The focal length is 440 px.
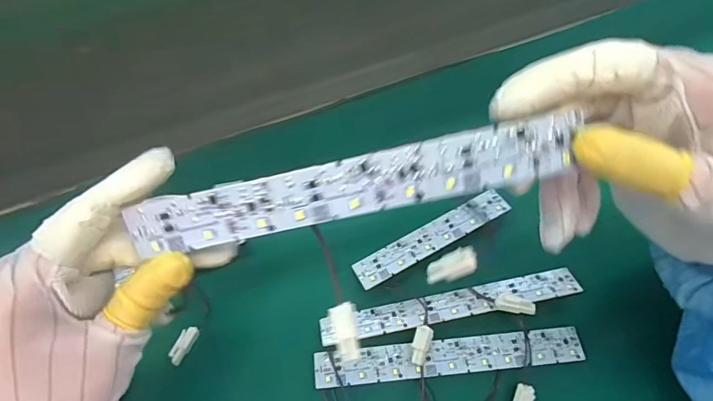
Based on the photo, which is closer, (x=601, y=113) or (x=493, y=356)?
(x=601, y=113)

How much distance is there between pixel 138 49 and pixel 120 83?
46mm

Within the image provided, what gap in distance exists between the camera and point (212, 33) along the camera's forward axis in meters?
0.54

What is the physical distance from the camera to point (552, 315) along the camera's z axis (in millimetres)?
317

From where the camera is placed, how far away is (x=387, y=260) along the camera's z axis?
0.33 m

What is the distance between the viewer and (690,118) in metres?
0.16

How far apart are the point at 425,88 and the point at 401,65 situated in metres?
0.20

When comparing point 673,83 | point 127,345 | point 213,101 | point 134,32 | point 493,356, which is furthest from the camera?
point 213,101

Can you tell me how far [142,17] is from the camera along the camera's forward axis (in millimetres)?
488

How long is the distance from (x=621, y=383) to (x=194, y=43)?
54.1cm

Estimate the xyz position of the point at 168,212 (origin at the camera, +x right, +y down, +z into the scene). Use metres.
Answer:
(-0.079, 0.005, 0.184)

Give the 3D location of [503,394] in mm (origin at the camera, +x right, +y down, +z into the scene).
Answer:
(107, 141, 318)

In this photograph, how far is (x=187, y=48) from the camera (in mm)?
521

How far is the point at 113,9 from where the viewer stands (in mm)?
466

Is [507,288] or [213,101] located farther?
[213,101]

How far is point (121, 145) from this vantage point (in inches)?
18.07

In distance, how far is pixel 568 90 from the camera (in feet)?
0.56

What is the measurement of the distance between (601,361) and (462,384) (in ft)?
0.33

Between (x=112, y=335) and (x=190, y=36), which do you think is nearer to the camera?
(x=112, y=335)

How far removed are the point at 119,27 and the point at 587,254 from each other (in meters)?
0.50

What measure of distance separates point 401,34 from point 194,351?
441mm

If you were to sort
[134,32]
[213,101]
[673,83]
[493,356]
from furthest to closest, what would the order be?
[213,101]
[134,32]
[493,356]
[673,83]

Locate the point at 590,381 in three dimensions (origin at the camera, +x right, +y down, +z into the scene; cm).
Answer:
(16.6, 12.8, 31.0)
